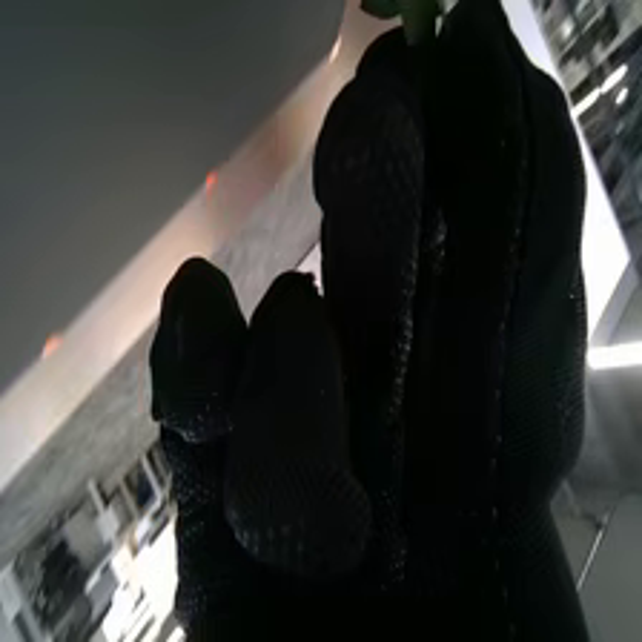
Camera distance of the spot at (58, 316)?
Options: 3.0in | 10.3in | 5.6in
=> 10.3in
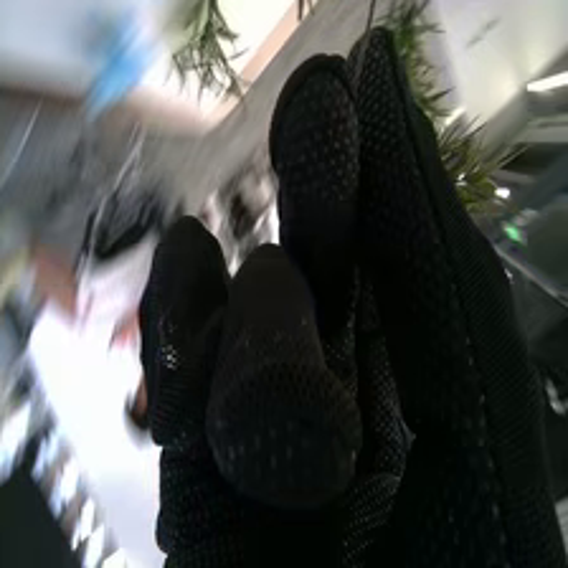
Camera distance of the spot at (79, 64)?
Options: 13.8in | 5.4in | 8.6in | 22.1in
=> 8.6in
